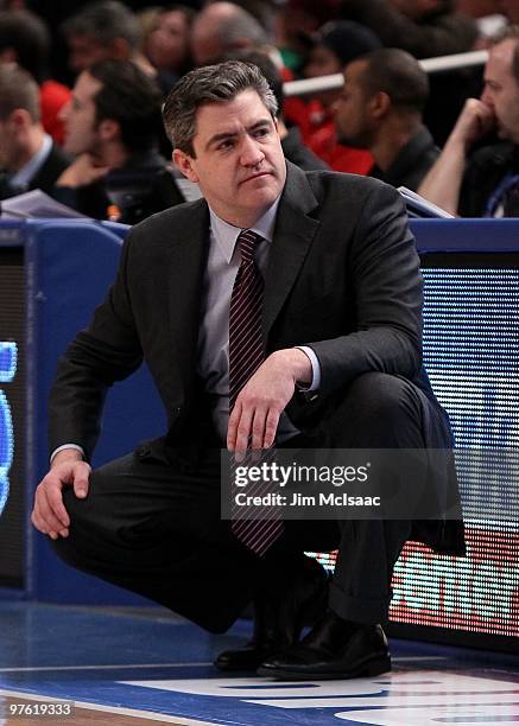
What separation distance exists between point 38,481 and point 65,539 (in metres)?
2.08

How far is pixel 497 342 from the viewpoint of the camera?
25.0ft

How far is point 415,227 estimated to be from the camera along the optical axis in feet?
26.0

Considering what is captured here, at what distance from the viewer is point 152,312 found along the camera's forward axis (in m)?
7.44

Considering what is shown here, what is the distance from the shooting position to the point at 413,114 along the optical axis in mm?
12490

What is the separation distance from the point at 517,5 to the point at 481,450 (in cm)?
608

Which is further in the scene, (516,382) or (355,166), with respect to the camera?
(355,166)

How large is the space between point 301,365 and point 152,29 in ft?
40.9

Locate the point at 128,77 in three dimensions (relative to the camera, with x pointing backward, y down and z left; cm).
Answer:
(-1323, -119, 54)

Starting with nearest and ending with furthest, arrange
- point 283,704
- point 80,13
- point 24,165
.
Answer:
point 283,704 < point 24,165 < point 80,13

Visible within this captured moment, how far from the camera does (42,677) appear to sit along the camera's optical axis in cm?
715

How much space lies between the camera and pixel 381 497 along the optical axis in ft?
22.2

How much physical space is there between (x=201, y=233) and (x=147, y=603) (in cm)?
222

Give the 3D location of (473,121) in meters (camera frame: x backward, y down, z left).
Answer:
(-11.81, -0.90, -0.79)

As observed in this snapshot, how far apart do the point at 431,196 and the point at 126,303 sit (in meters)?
3.68

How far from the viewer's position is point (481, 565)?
7.71 m

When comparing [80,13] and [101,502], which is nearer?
[101,502]

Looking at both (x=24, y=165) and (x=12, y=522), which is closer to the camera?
(x=12, y=522)

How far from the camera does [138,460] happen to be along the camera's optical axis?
755 centimetres

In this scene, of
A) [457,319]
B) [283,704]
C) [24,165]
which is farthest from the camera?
[24,165]

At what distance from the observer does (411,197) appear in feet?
27.1

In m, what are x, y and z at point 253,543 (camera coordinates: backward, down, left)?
(-7.26, 0.41, 0.01)

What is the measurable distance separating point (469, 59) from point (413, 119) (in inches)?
60.1
